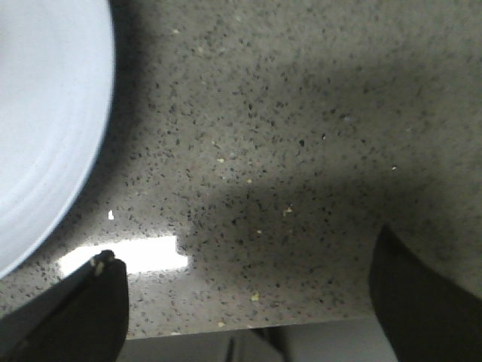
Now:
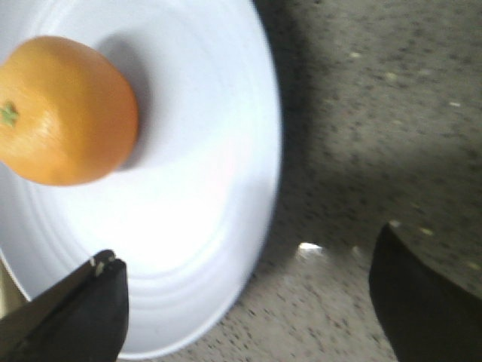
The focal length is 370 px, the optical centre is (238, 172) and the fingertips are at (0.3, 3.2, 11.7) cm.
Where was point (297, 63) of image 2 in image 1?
[130, 32]
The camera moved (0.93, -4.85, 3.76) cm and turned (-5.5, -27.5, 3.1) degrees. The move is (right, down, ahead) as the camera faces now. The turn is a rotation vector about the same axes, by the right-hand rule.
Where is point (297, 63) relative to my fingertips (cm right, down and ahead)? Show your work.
Match in image 1: (130, 32)
Lens distortion: small
With the camera's turn undone = (130, 32) rotated by (5.5, 27.5, -3.1) degrees = (302, -5)
Disparity in y = -5 - 63 = -68 px
Pixels from centre = -5 - 172 = -177 px
Depth = (focal length * move down - pixels from centre * move ahead) / disparity = (370 * (-4.85) - (-177) * 3.76) / (-68) = (-1794.5 - (-665.52)) / (-68) = -1128.98 / (-68) = 16.6 cm
Right of the camera = (x - centre x) * depth / focal length = (297 - 238) * 16.6 / 370 = 2.6 cm
Down from the camera = (y - centre y) * depth / focal length = (63 - 172) * 16.6 / 370 = -4.9 cm
From the fingertips = (right, down, depth) - fingertips = (2.6, -4.9, 16.6) - (0.3, 3.2, 11.7) = (2.3, -8.1, 4.9) cm
Between the fingers? no
